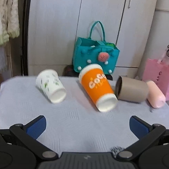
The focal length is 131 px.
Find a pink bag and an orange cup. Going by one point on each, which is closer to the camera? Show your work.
Pink bag: pixel (161, 76), depth ≈ 90.4 cm
Orange cup: pixel (98, 88), depth ≈ 35.4 cm
Compare the depths: 35.4 < 90.4
Closer: orange cup
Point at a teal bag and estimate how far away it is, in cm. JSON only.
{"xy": [95, 55], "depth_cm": 82.4}
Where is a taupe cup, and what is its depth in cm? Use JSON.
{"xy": [132, 90], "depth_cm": 39.0}
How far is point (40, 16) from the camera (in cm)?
75.1
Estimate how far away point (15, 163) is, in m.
0.048
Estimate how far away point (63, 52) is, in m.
0.958
